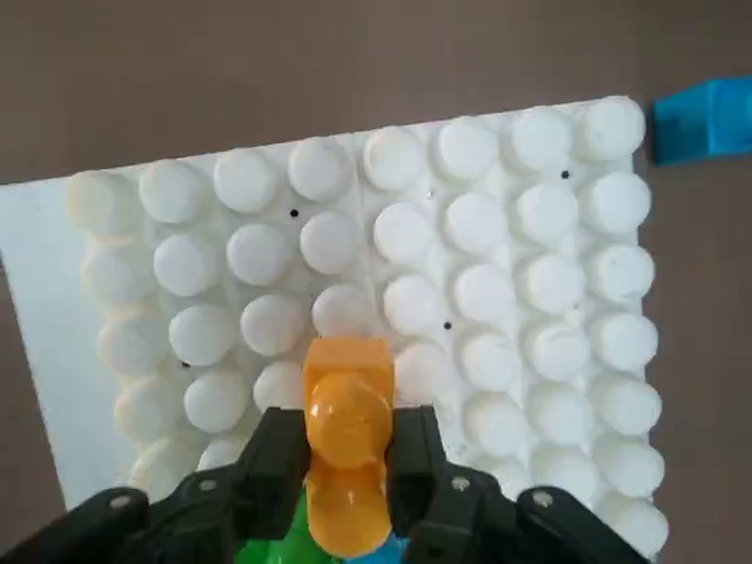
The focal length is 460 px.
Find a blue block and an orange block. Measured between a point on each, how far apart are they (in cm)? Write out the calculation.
Blue block: at (703, 122), depth ~ 19.6 cm
Orange block: at (348, 370), depth ~ 13.0 cm
Gap in the image plane ~ 17.7 cm
Depth gap = 19.6 - 13.0 = 6.6 cm
Straight-line distance = sqrt(gap in the image plane**2 + depth gap**2) = sqrt(17.7**2 + 6.6**2) = 18.9 cm
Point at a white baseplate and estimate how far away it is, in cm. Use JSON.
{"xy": [471, 241], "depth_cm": 19.7}
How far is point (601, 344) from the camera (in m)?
0.206
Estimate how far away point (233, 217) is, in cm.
19.6
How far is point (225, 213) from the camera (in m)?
0.196
